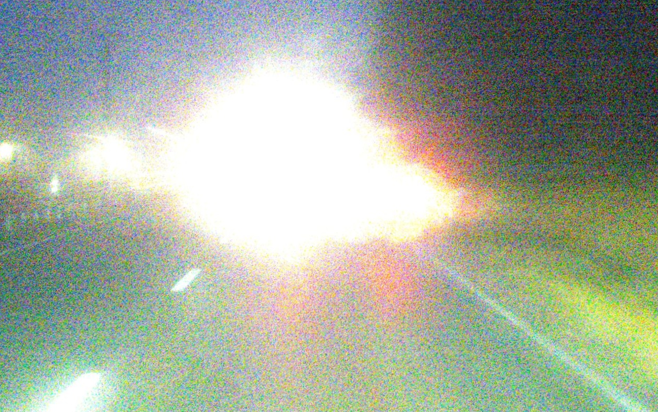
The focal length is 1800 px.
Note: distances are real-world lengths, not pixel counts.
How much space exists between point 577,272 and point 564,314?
2898mm

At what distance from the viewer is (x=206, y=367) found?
1322 cm

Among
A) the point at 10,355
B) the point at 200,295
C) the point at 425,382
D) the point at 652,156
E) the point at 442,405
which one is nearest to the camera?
the point at 442,405

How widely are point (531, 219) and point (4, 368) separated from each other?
22642 millimetres

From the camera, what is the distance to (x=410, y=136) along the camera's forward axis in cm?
2954

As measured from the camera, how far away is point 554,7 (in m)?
46.2

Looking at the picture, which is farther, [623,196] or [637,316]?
[623,196]

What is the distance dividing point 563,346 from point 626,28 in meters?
27.1

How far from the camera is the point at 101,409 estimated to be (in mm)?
11136

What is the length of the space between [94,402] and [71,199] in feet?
108

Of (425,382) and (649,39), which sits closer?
(425,382)

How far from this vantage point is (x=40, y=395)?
36.8ft

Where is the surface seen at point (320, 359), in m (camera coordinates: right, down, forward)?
(-0.06, 1.13, 13.36)

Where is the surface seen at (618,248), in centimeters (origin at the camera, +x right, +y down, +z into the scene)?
(392, 57, 2427)

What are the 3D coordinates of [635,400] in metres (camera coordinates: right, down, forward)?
(2.01, 1.26, 11.80)

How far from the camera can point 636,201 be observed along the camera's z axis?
2922cm

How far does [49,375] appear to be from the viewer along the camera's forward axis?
1273 centimetres

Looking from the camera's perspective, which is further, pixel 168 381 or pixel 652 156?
pixel 652 156

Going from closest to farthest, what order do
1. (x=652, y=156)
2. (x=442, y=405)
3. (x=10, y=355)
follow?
(x=442, y=405) < (x=10, y=355) < (x=652, y=156)

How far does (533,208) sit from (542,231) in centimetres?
412

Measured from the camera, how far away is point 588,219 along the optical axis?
29.9m

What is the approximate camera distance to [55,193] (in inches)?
1738

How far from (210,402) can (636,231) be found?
583 inches
